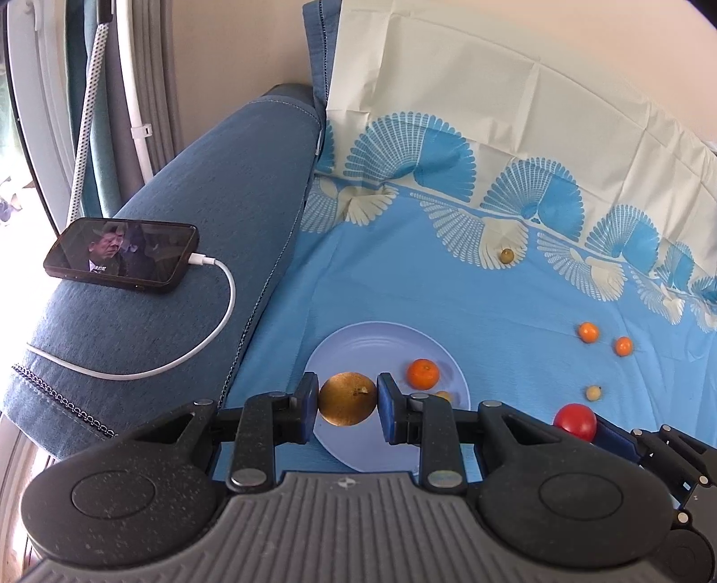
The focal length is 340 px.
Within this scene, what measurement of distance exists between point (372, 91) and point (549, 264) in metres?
0.47

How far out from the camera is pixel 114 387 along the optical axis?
0.601 ft

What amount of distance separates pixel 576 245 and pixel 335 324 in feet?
1.92

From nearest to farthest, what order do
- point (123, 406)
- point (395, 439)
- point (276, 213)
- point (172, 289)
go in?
1. point (395, 439)
2. point (123, 406)
3. point (172, 289)
4. point (276, 213)

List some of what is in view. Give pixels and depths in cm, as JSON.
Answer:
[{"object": "phone", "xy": [120, 255], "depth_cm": 23.2}, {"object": "blue patterned sheet", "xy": [448, 292], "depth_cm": 49.3}, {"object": "golden-brown fruit", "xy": [347, 398], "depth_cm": 12.9}, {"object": "olive-brown fruit", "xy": [506, 255], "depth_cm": 55.0}, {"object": "pale fruit", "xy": [594, 393], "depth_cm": 38.3}, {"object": "plate", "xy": [390, 332], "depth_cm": 40.8}]

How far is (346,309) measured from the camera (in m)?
0.44

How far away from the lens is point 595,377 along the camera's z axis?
0.42 meters

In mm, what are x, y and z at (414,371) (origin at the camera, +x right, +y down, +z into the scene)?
(74, 81, 372)

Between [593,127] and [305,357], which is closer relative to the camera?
[305,357]

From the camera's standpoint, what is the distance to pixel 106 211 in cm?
62.9

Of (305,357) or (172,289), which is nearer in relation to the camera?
(172,289)

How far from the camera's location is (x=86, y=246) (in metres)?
0.23

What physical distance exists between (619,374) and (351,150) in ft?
2.06

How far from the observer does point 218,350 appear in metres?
0.28

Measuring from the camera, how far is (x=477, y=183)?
0.59 metres

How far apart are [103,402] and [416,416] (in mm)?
205

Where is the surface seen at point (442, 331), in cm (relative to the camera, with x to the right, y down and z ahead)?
(12.7, 4.2, 44.7)

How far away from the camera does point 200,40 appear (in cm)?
59.4
